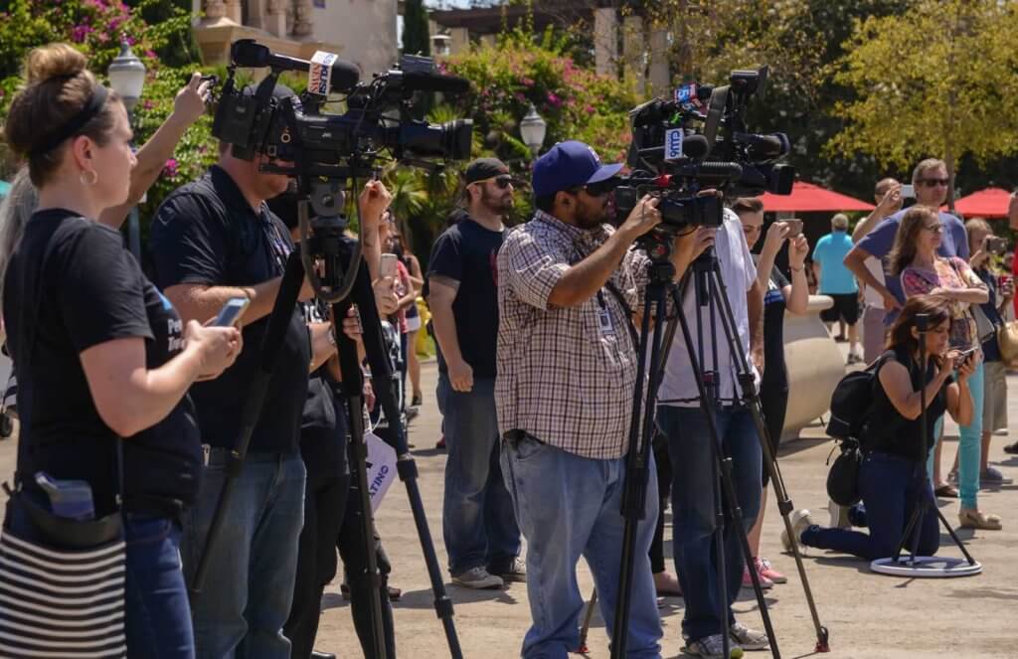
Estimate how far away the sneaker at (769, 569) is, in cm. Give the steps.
Opposite edges: (759, 559), (785, 583)
Actual size across the line of sight ~ 17.2 cm
Size in pixels = sqrt((785 - 759)**2 + (583 - 559)**2) = 35 px
Focal length ~ 1560 px
Depth = focal length * actual size / size in pixels = 1560 * 17.2 / 35 = 766.6 cm
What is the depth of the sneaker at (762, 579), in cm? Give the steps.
Opposite edges: (742, 577), (773, 584)
Actual size across the line of sight ~ 15.5 cm
Size in pixels = sqrt((773 - 742)**2 + (584 - 577)**2) = 32 px
Depth = focal length * actual size / size in pixels = 1560 * 15.5 / 32 = 755.6 cm
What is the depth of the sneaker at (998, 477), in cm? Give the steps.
Opposite edges: (980, 480), (1013, 480)
Actual size across the line of sight ~ 22.5 cm
Size in pixels = 1013 - 980 = 33 px
Depth = focal length * actual size / size in pixels = 1560 * 22.5 / 33 = 1063.6 cm
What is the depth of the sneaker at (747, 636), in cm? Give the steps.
Opposite edges: (729, 632), (769, 646)
Actual size across the line of sight ~ 17.3 cm
Size in pixels = sqrt((769 - 729)**2 + (646 - 632)**2) = 42 px
Depth = focal length * actual size / size in pixels = 1560 * 17.3 / 42 = 642.6 cm
